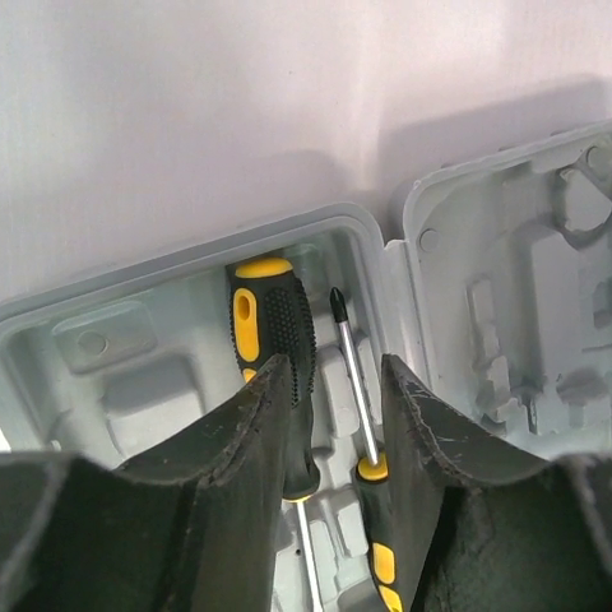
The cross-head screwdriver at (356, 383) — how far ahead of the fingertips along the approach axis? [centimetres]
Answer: 1.2 centimetres
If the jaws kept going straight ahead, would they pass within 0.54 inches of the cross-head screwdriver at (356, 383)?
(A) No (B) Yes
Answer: A
